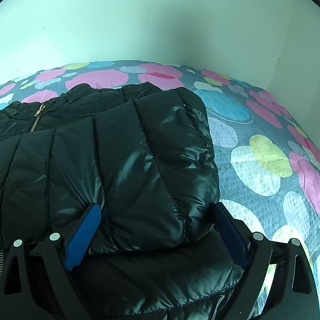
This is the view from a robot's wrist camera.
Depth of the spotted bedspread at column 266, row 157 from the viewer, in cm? 20.3 centimeters.
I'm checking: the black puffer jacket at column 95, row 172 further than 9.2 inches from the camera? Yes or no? No.
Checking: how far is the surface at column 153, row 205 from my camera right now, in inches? 4.0 inches.
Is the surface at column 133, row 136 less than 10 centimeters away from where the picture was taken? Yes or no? No.
